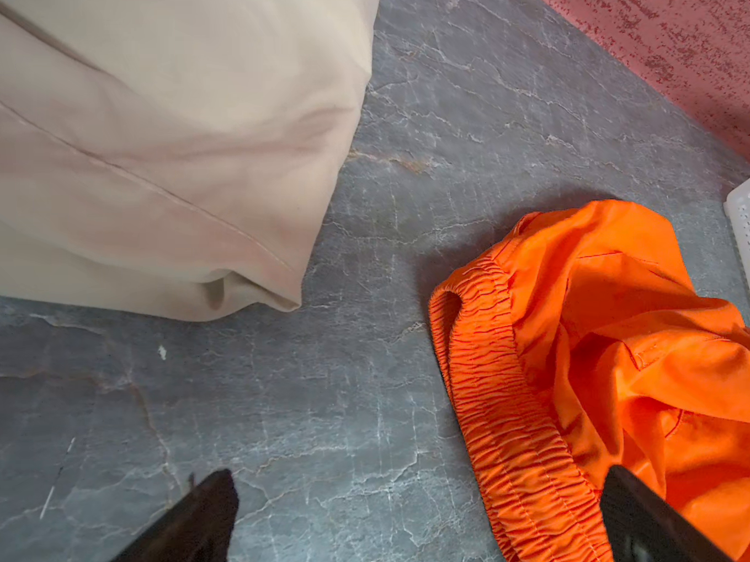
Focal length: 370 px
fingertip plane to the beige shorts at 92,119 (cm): 8.9
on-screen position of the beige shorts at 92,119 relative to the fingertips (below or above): above
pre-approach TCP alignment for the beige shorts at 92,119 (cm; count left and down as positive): (12.0, -7.4)
